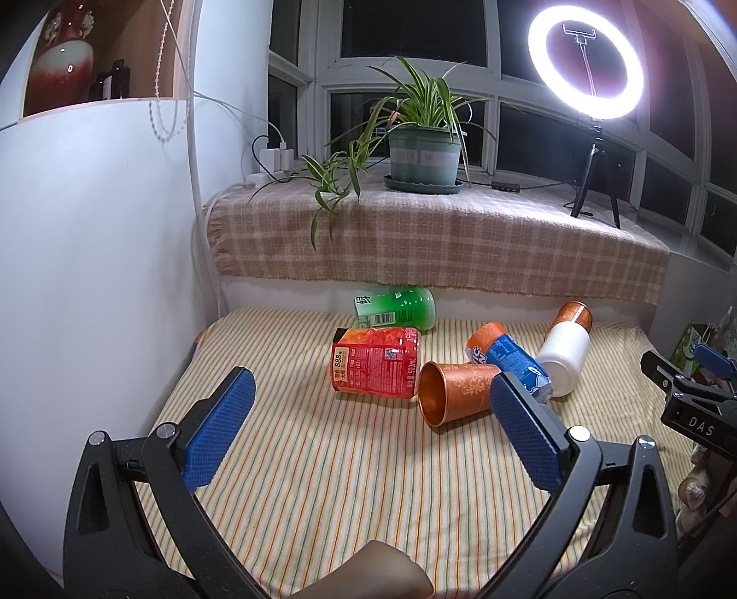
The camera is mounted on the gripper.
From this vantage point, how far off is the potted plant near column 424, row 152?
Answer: About 17.7 inches
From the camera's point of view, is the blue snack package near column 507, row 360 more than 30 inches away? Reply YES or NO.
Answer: NO
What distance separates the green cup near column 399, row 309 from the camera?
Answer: About 16.8 inches
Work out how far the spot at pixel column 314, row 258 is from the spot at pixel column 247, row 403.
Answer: About 14.7 inches
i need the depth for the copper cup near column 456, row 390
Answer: About 10.8 inches
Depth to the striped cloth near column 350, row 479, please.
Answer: About 9.5 inches
